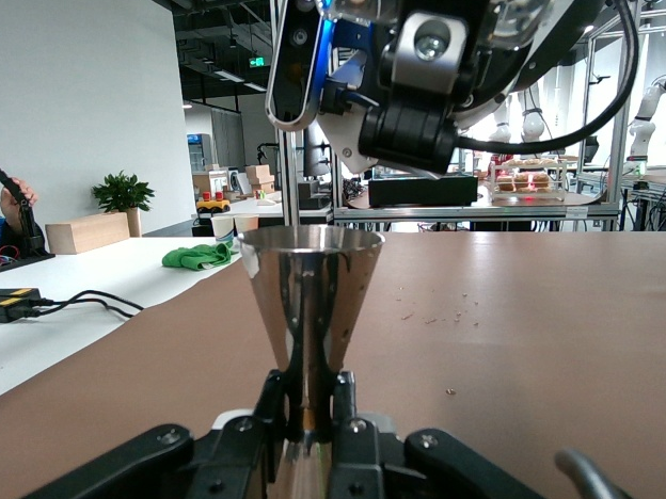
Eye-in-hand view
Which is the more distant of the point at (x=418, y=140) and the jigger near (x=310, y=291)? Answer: The point at (x=418, y=140) is more distant.
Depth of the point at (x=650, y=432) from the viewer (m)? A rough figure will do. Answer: It's about 0.34 m away.
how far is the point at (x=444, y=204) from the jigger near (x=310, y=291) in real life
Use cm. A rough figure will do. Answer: Looks like 185 cm.
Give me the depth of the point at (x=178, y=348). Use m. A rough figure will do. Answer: I'd say 0.55 m.
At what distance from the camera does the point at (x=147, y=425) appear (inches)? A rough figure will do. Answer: Close to 15 in.
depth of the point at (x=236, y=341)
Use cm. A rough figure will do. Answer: Maybe 56 cm.
